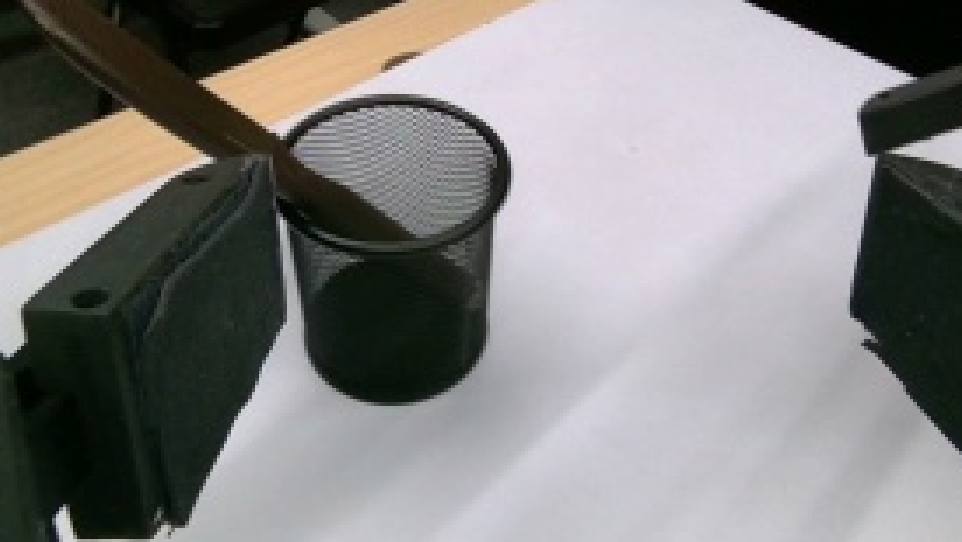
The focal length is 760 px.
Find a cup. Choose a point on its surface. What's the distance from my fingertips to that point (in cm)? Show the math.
Where the fingertips would meet: pixel (589, 239), depth ≈ 11.2 cm
Cup: pixel (393, 295), depth ≈ 27.6 cm
Forward = object depth - fingertip depth = 27.6 - 11.2 = 16.4 cm
Right of the fingertips ≈ -5.5 cm
Down from the fingertips ≈ 3.0 cm
Distance = √(forward² + right² + down²) = √(16.4² + (-5.5)² + 3.0²) = 17.6 cm
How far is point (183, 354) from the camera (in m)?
0.076
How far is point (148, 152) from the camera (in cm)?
45.6
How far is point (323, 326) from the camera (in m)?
0.301
